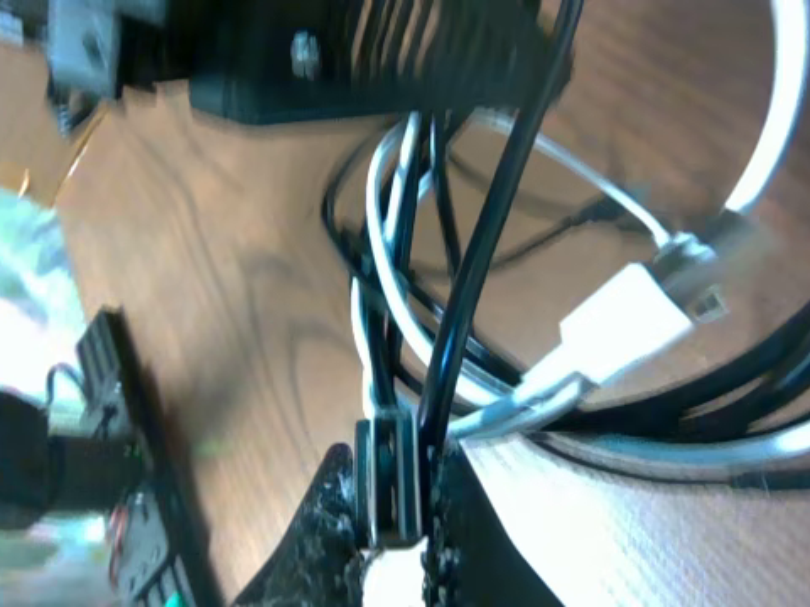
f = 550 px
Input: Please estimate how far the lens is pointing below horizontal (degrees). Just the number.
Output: 51
